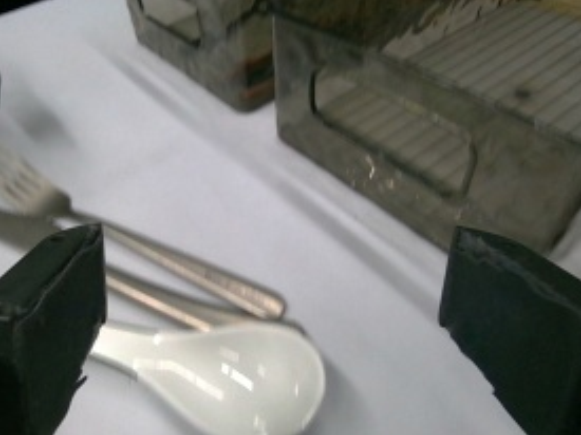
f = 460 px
which is nearer, the spoon at pixel (225, 376) or the fork at pixel (129, 241)

The spoon.

Give me the direct distance from the fork at pixel (129, 241) to the spoon at pixel (225, 376). (in cm) A rough figure will do. Spell it out.

Nine centimetres.

In this picture, how far from the camera is the spot at (60, 108), in cm? A rough figure will do. Spell it out.

Thirty centimetres.

